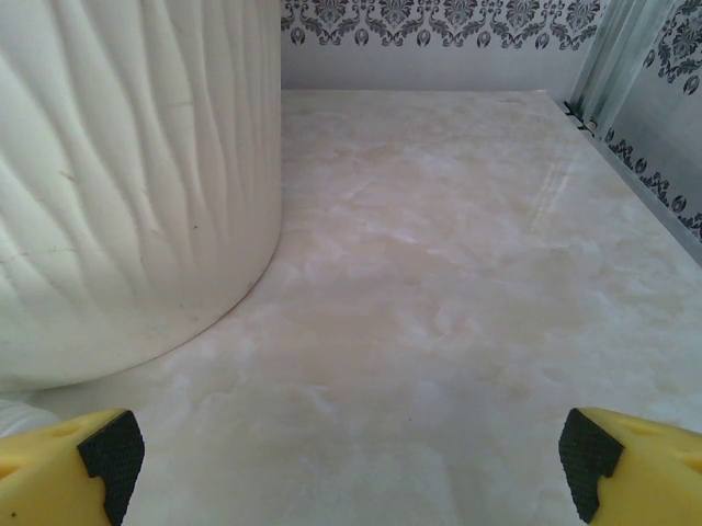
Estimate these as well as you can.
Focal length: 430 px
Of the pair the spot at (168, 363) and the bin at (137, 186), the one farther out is the spot at (168, 363).
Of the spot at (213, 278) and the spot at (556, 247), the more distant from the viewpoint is the spot at (556, 247).
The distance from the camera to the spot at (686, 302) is 243 millimetres.
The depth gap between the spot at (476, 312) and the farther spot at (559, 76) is 215 millimetres.
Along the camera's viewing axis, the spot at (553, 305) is 238 millimetres out.
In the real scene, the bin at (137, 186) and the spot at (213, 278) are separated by 66 millimetres, point to point.
